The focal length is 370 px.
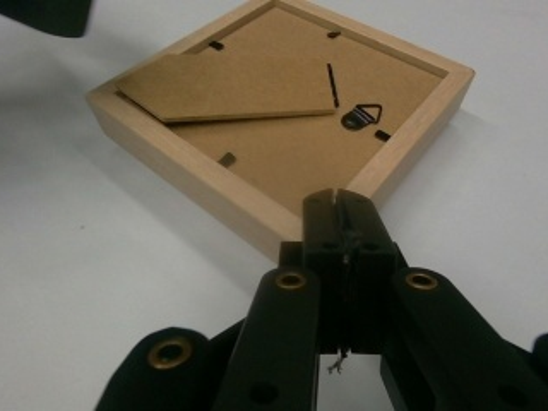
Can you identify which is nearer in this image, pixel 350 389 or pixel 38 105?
pixel 350 389

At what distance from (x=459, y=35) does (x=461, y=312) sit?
227 mm

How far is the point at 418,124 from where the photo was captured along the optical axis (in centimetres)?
14.1

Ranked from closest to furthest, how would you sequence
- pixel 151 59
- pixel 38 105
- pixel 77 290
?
pixel 77 290
pixel 151 59
pixel 38 105

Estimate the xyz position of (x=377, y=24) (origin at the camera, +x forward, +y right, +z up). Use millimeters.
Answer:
(237, 68, 118)

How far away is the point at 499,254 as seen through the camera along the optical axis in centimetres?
14.0

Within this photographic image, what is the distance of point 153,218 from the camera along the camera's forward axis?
0.156 metres

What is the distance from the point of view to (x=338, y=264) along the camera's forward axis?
76mm

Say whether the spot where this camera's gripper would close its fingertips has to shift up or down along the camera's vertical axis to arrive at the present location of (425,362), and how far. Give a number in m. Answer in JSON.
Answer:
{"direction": "down", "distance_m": 0.018}

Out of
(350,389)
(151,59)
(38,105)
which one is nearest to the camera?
(350,389)

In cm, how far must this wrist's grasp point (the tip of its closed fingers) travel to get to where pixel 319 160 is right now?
3.4

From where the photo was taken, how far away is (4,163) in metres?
0.178

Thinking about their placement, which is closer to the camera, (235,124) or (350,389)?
(350,389)

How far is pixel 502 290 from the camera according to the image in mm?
132

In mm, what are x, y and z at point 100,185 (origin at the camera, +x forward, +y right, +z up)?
(168, -76, 9)

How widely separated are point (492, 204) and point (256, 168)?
0.336ft

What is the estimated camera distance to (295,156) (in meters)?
0.138

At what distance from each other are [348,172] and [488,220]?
6.7 cm

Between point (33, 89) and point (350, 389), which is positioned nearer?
point (350, 389)

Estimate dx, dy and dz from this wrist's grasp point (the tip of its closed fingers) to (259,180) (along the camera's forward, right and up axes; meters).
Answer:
(0.021, -0.021, 0.015)

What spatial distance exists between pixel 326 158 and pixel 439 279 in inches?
2.95

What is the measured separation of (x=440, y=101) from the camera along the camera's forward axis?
148mm

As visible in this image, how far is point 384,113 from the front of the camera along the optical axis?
0.149 meters

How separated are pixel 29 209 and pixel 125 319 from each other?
7.0cm

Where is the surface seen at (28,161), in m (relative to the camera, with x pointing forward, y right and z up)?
(0.178, -0.113, 0.020)

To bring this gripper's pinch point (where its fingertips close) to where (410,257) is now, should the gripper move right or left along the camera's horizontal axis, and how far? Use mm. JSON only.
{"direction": "right", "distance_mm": 37}
